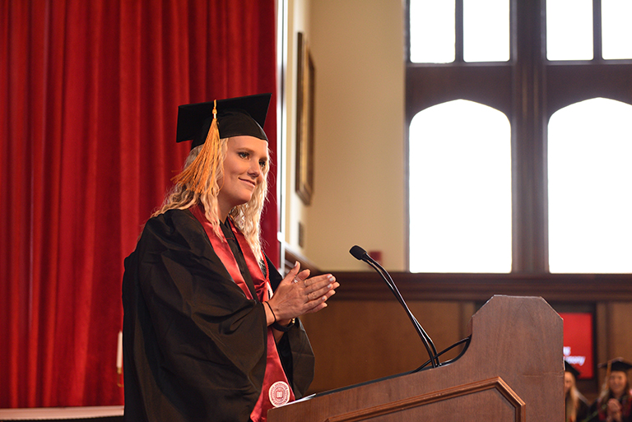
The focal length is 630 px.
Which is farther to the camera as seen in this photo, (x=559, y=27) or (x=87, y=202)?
(x=559, y=27)

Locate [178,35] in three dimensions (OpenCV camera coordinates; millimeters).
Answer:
(-818, -1040, 3734)

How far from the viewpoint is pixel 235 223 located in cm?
232

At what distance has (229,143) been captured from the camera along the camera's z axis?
2184mm

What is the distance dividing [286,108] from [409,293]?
2.54 m

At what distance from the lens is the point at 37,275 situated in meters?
3.34

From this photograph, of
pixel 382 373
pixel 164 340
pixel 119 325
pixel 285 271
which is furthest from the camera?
pixel 382 373

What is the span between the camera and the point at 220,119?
2240 mm

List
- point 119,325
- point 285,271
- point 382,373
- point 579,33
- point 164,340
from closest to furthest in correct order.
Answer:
1. point 164,340
2. point 119,325
3. point 285,271
4. point 382,373
5. point 579,33

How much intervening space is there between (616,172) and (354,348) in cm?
389

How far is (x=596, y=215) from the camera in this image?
24.9 feet

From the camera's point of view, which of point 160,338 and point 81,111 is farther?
point 81,111

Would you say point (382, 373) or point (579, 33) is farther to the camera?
point (579, 33)

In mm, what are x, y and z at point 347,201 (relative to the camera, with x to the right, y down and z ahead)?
(376, -107, 7461)

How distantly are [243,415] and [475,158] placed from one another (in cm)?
652

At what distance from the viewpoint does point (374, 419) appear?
146 cm

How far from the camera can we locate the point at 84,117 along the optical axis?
3.56m

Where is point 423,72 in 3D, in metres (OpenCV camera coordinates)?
(1.34, -1.72, 7.84)

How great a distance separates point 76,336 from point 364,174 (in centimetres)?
463

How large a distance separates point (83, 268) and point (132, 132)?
2.64 feet

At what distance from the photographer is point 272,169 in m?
3.97

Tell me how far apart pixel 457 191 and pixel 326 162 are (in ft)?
5.47

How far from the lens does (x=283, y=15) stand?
14.9ft
